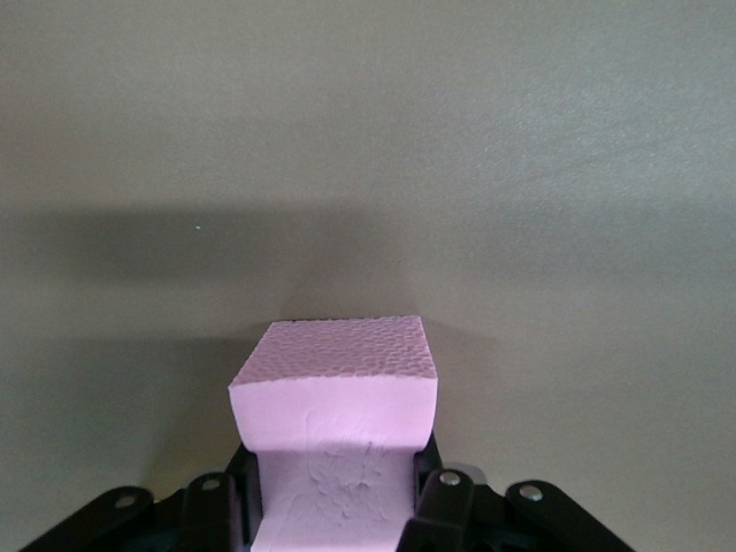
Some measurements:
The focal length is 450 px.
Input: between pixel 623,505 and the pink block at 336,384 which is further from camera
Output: Pixel 623,505.
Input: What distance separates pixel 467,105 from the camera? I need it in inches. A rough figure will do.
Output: ~6 in.
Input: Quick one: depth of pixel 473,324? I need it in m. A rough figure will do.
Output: ~0.18 m.
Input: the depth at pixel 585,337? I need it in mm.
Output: ~178 mm.
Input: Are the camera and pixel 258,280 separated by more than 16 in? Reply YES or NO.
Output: NO.
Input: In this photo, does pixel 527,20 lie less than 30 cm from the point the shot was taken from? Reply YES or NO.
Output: YES.
